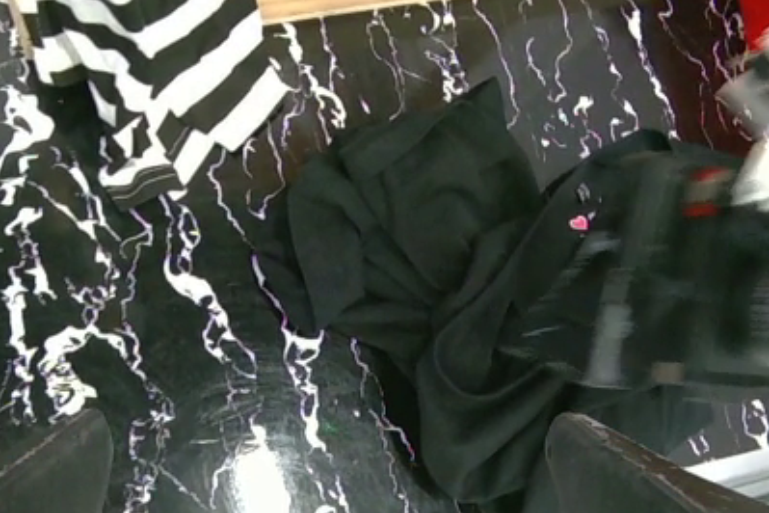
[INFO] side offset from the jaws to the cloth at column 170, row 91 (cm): left 11.0
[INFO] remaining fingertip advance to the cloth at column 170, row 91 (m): 0.338
